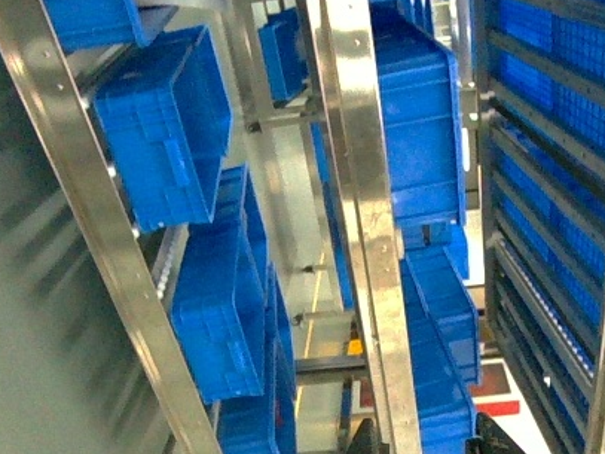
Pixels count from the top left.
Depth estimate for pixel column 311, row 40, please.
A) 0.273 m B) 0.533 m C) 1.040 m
C
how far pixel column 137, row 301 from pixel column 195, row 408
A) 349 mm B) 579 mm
A
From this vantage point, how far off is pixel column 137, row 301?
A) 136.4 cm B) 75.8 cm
A
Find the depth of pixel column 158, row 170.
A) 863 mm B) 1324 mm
B
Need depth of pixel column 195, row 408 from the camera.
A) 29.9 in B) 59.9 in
B
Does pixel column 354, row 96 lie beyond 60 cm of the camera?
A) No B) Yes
B
